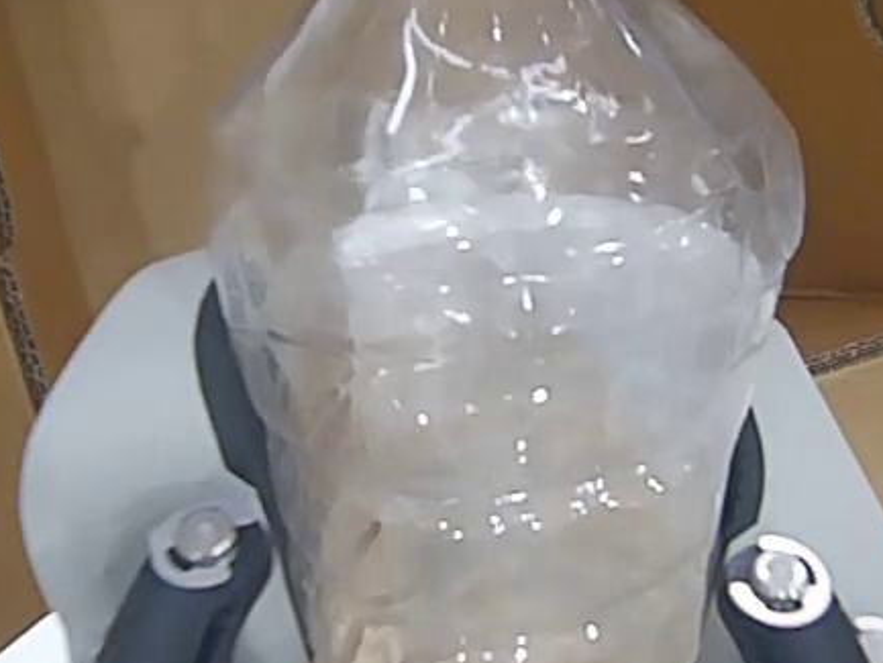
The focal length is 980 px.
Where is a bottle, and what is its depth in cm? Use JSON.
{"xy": [502, 221], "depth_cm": 9.0}
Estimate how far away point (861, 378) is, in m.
0.317
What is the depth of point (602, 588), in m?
0.105
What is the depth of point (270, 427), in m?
0.107
